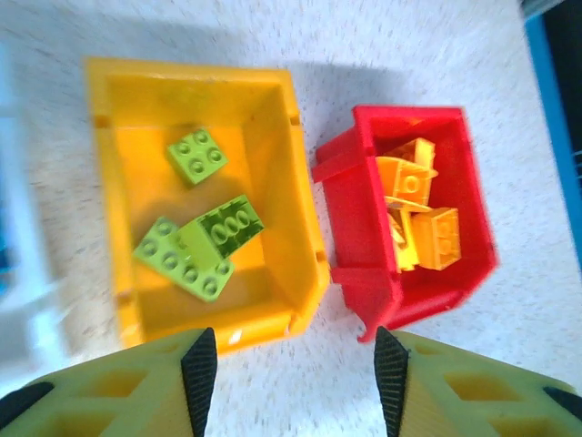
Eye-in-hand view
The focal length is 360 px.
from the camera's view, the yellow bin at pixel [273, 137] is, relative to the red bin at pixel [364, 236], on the left.
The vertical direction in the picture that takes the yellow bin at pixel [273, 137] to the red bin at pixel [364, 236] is down.
